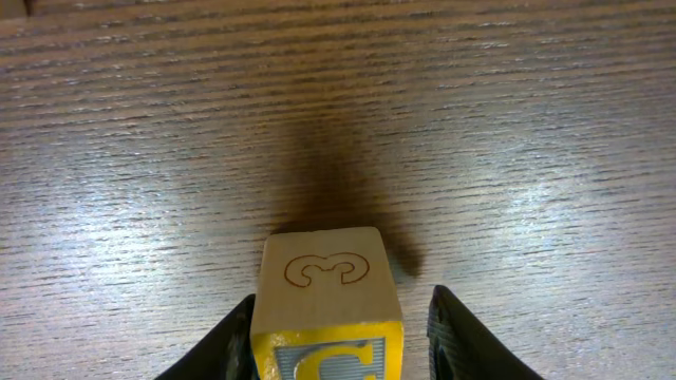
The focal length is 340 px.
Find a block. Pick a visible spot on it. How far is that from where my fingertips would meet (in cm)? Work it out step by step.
Where the fingertips would meet: pixel (334, 311), depth: about 9.5 cm
Block: pixel (327, 327), depth: about 6.8 cm
Ahead = object depth - fingertip depth = 6.8 - 9.5 = -2.7 cm
Right of the fingertips: about -0.1 cm
Down from the fingertips: about -0.6 cm
Distance = sqrt(ahead^2 + right^2 + down^2) = sqrt((-2.7)^2 + (-0.1)^2 + (-0.6)^2) = 2.8 cm
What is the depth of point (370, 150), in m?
0.08
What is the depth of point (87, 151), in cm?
7.5
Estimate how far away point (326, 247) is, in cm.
8.5
